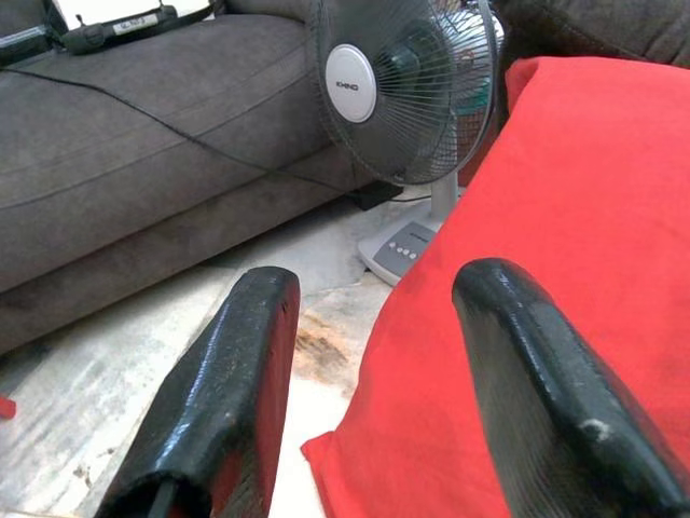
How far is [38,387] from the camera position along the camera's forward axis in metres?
0.788

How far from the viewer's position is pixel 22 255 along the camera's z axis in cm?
66.3

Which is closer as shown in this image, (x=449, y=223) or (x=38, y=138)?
(x=449, y=223)

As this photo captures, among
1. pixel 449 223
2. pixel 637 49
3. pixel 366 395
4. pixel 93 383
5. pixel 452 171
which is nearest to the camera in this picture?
pixel 637 49

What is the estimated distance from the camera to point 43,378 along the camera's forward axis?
80.2cm

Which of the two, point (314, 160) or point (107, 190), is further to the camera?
point (314, 160)

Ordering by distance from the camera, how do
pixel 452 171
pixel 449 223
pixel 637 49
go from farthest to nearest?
1. pixel 452 171
2. pixel 449 223
3. pixel 637 49

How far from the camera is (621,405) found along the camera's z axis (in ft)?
0.197

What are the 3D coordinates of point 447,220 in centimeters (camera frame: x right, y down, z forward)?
(9.6, -3.8, 42.1)

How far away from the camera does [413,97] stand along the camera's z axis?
1.916ft

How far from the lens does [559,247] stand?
1.070 feet

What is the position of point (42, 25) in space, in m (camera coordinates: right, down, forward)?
(-0.569, -0.437, 0.810)

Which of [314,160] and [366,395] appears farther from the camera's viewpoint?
[314,160]

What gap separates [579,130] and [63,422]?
0.850 metres

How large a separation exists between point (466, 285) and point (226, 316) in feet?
0.175

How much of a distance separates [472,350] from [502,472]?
0.024 meters

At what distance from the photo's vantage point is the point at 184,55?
0.718m

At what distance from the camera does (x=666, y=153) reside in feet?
0.936

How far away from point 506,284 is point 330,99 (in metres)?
0.601

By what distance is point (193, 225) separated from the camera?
80.8 cm

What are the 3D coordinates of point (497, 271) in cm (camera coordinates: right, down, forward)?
(3.2, 0.2, 9.3)

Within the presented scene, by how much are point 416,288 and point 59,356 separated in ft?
2.471

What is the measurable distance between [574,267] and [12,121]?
76.0 cm
